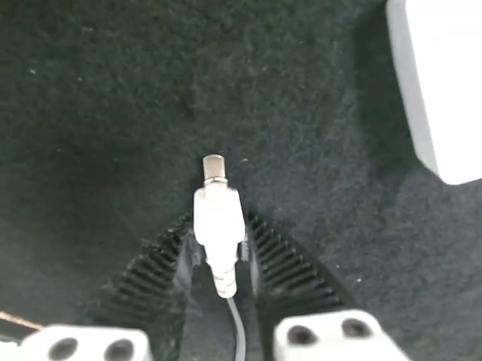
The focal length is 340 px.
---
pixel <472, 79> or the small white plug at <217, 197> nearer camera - Pixel <472, 79>.
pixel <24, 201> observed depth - 0.12 m.
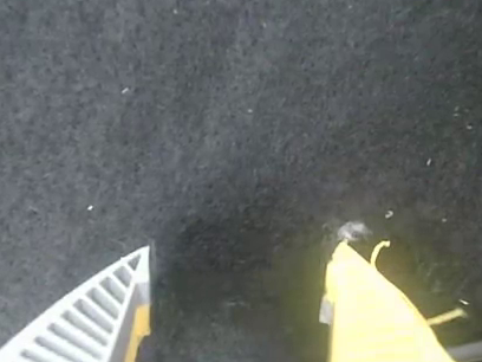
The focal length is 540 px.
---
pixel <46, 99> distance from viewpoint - 0.14 m.
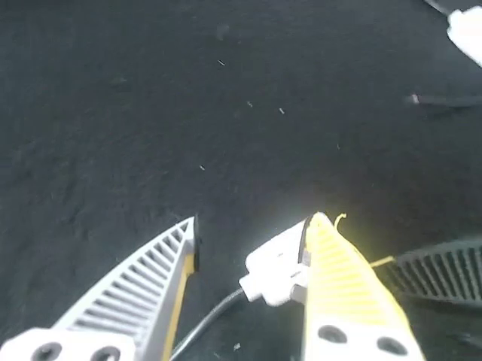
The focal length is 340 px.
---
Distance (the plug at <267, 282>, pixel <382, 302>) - 0.10 m.
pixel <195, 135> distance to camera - 0.24 m.
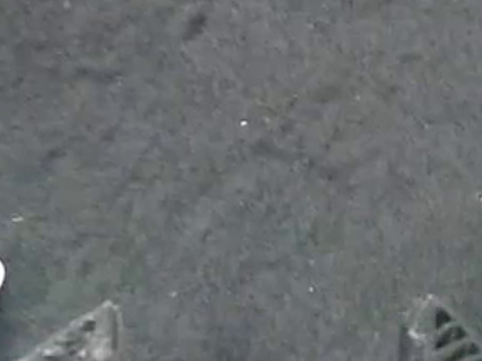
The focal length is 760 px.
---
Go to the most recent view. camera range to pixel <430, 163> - 0.18 m.
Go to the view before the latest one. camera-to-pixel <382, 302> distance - 0.08 m.
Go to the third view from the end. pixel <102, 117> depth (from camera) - 0.14 m.
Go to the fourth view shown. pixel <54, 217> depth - 0.16 m.
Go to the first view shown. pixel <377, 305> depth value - 0.14 m.
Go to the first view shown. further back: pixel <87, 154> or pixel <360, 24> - Pixel <87, 154>.
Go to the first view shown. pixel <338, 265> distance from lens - 0.13 m.
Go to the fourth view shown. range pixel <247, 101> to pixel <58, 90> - 0.04 m.
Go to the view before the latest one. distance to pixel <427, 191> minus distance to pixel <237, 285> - 0.03 m.
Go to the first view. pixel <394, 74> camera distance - 0.09 m.
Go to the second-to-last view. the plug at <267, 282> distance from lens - 0.18 m.
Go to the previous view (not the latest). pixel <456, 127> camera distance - 0.25 m.
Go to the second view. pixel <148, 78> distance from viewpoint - 0.14 m.
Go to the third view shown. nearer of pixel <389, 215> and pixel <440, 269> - Pixel <440, 269>.
